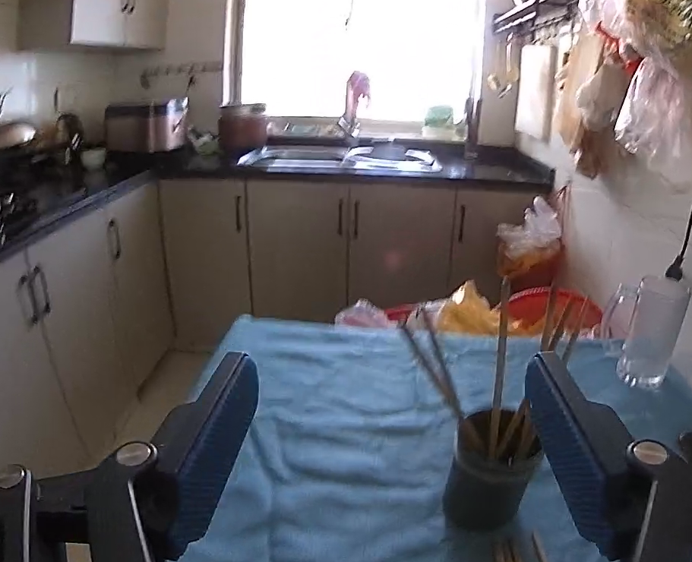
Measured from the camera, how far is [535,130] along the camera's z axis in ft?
5.188

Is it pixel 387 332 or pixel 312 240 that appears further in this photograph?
pixel 312 240

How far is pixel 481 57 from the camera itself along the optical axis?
179.4 cm

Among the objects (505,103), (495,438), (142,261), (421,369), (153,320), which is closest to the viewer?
(495,438)

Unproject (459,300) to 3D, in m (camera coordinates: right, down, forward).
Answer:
(0.250, 0.045, 1.016)

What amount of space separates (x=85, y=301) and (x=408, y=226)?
1.091 metres

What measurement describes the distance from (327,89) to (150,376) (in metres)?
1.492

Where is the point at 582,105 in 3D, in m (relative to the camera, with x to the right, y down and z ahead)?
(0.564, -0.417, 0.962)

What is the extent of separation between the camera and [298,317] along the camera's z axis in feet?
5.918

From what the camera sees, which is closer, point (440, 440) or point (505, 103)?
point (440, 440)

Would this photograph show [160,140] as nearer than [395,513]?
No

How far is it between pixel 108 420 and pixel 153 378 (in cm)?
38.5

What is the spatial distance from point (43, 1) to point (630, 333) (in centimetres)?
192.7

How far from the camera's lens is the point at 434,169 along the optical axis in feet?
5.278

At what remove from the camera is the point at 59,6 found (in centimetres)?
118.6

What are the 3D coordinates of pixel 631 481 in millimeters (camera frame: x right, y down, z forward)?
(53, 40, 71)

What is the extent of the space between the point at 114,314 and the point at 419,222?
108.4 centimetres

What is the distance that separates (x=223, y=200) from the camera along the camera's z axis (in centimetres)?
163.3

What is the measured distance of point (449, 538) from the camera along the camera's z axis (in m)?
0.382

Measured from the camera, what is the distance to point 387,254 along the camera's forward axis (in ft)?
5.444

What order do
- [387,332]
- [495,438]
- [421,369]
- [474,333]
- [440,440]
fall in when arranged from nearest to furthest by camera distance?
[495,438], [440,440], [421,369], [387,332], [474,333]

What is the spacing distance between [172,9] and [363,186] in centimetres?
134.4

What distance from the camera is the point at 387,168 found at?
62.28 inches
